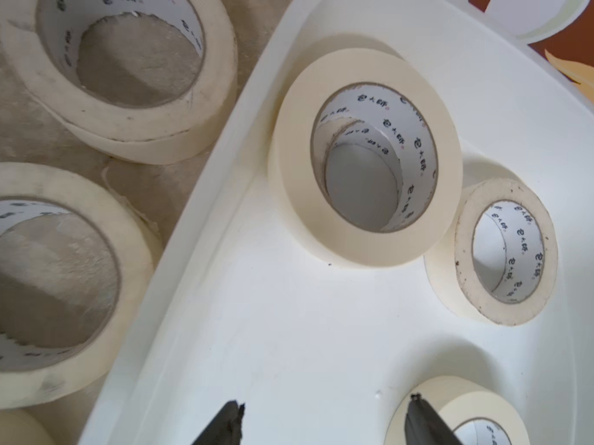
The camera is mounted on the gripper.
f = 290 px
In the wrist camera image, what side-to-side and up-down translation aligns the tool tip with the art tape roll at column 360, row 101? [millimeters] Answer in JSON. Count left and down as positive.
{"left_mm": -19, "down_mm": -86}
Please estimate how far the art tape roll at column 360, row 101 lies ahead of the gripper tips along its pointing axis. [millimeters] Answer in JSON.
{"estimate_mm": 138}
What lateral offset do the fingertips have to make up to be aligned with the smooth white plastic tub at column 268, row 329? [millimeters] Answer in JSON. Positive means left.
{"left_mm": 44}
How far must I push the gripper forward so the fingertips line up with the smooth white plastic tub? [millimeters] Answer in JSON.
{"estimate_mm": 101}
